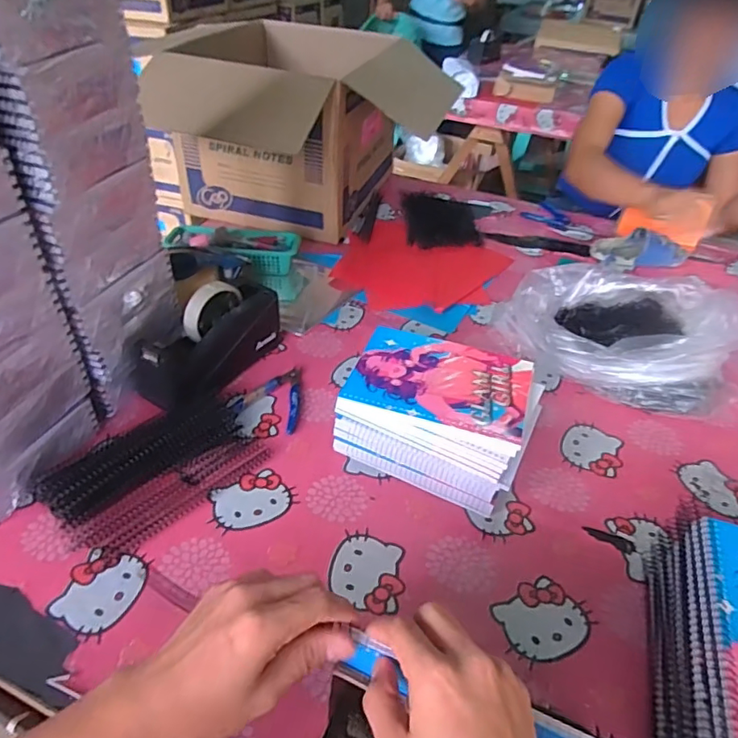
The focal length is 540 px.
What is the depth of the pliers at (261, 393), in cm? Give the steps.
Opposite edges: (230, 406), (301, 406)
Real size across the line of sight ~ 9.2 cm
Apparent size = 301 - 230 = 71 px
Distance from the camera = focal length * real size / apparent size = 540 * 9.2 / 71 = 70.0 cm
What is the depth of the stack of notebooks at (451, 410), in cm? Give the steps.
Opposite edges: (348, 376), (525, 449)
Real size across the line of sight ~ 22.7 cm
Apparent size = sqrt((525 - 348)**2 + (449 - 376)**2) = 191 px
Distance from the camera = focal length * real size / apparent size = 540 * 22.7 / 191 = 64.2 cm
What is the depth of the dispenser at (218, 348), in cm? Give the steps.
Opposite edges: (135, 390), (278, 300)
Real size across the line of sight ~ 21.9 cm
Apparent size = sqrt((278 - 135)**2 + (390 - 300)**2) = 169 px
Distance from the camera = focal length * real size / apparent size = 540 * 21.9 / 169 = 70.0 cm
